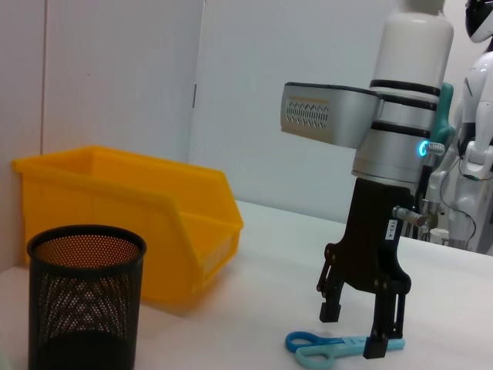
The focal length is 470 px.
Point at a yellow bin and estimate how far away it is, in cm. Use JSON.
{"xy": [201, 235], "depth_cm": 57.2}
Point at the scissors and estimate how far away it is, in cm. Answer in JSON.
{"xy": [333, 348], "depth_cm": 43.1}
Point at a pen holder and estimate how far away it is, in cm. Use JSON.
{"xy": [102, 333], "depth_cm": 33.3}
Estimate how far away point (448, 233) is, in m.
1.791
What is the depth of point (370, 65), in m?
0.782
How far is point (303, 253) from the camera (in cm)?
67.2
